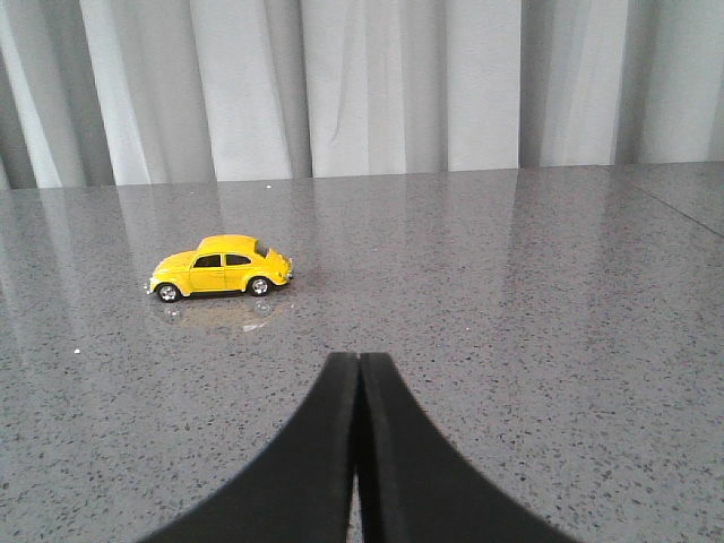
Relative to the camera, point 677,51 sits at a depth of 0.687 meters.
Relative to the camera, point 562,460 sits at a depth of 0.259 meters.
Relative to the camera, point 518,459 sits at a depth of 0.261 meters.
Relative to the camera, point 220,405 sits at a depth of 0.307 meters.
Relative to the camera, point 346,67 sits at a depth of 0.691 meters.
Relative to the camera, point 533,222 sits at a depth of 0.556 meters.
